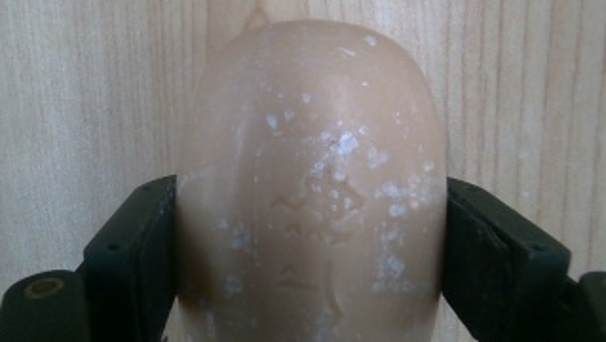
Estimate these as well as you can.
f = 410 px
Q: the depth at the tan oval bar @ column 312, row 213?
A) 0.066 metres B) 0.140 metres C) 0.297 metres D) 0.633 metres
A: A) 0.066 metres
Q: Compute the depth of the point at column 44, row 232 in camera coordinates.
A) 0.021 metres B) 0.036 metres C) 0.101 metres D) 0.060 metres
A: C) 0.101 metres
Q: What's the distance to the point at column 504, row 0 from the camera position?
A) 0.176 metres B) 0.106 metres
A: B) 0.106 metres
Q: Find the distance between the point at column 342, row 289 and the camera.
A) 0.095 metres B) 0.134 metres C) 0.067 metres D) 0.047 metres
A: C) 0.067 metres
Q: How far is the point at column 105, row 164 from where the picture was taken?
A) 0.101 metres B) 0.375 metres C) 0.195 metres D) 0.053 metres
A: A) 0.101 metres
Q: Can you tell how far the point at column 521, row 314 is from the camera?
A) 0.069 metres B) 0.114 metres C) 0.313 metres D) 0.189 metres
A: A) 0.069 metres
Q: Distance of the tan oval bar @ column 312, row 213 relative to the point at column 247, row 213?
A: 0.010 metres
